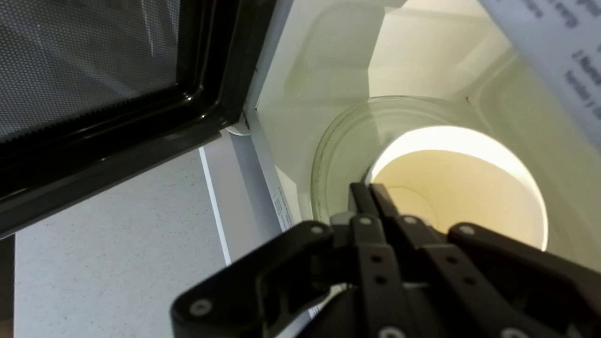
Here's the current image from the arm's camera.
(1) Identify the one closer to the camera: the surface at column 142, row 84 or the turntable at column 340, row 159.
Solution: surface at column 142, row 84
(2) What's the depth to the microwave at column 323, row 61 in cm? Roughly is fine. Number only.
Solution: 31
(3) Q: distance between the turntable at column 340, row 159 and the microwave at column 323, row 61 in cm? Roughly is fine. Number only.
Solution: 9
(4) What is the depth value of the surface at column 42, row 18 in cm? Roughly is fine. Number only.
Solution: 17
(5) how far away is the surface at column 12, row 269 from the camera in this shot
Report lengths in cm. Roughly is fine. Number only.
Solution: 66
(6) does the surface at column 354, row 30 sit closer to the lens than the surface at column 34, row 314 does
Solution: Yes
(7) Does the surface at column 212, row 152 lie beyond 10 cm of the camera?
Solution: Yes
